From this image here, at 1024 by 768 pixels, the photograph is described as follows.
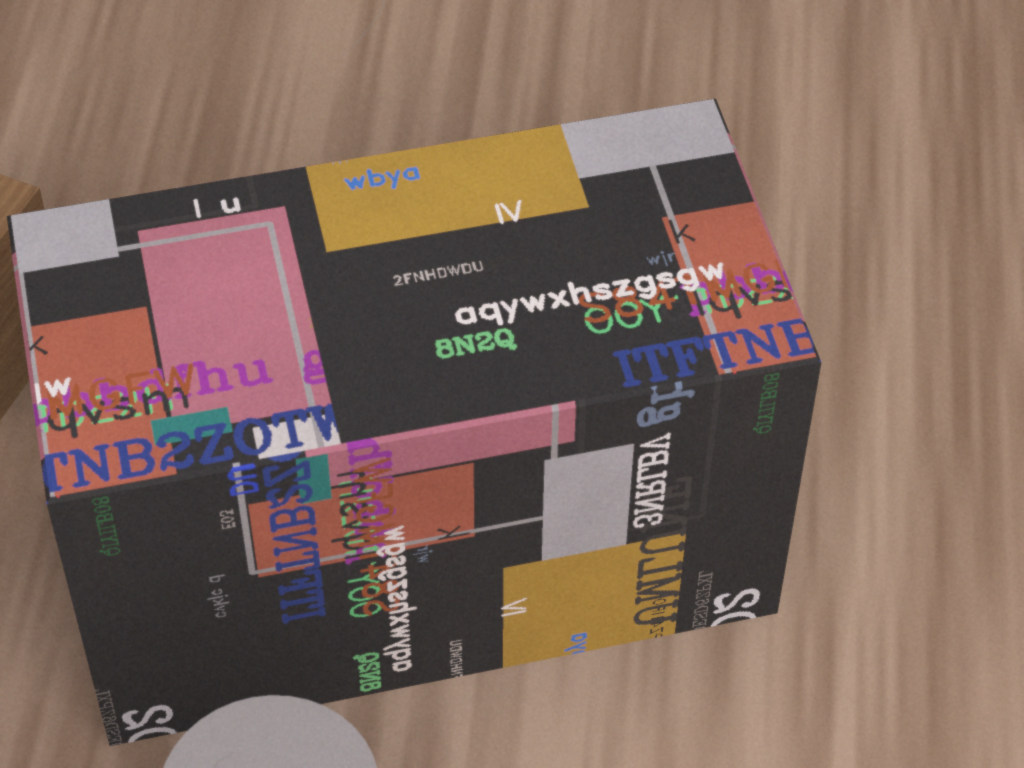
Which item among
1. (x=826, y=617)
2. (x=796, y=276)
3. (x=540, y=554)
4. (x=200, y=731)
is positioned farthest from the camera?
(x=796, y=276)

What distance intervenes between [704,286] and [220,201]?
87 mm

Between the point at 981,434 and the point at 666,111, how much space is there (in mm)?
107

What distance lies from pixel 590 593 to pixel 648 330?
2.42 inches

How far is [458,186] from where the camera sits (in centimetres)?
42.3

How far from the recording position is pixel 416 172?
425mm

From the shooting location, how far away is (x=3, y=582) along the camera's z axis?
1.531 feet

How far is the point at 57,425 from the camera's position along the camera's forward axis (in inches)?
15.36

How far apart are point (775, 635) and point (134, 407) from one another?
0.14 metres

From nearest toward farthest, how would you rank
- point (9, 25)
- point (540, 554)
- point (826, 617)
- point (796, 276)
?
1. point (540, 554)
2. point (826, 617)
3. point (796, 276)
4. point (9, 25)

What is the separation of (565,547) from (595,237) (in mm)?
56

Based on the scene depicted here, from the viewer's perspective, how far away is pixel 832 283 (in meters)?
0.52

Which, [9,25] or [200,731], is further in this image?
[9,25]

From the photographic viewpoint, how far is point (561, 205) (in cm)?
42.1

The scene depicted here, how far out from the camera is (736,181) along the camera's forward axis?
42.4 cm

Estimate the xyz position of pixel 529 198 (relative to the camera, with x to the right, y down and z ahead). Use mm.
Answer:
(3, -33, 422)

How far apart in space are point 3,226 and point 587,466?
0.14 metres

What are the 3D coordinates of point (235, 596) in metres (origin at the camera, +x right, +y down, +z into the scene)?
(-0.048, 0.037, 0.414)

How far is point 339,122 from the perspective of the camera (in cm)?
54.4

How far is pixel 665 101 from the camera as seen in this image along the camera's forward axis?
0.55 meters

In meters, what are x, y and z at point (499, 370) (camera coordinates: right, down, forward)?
(-0.002, -0.002, 0.398)
